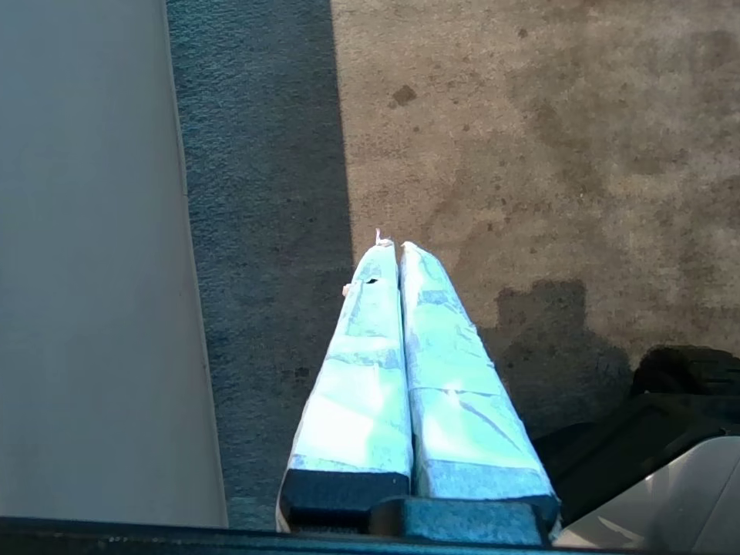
What margin of depth does pixel <595, 26> have over pixel <149, 42>? Use inches. Answer in JSON.
=> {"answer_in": 8.2}
pixel <605, 405> further than 10 in from cam
Answer in JSON.
=> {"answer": true}
What's the range from the camera to pixel <671, 224>? Use inches. Answer in JSON.
=> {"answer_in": 22.7}
Find the depth of pixel <283, 239>. Use inches. Answer in JSON.
=> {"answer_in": 22.5}
camera to pixel <711, 132> distance pls
Use inches. Answer in JSON.
=> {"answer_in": 22.2}
How far off is pixel <679, 31> from whoever took this picture? Use inches. Answer in JSON.
=> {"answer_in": 21.6}
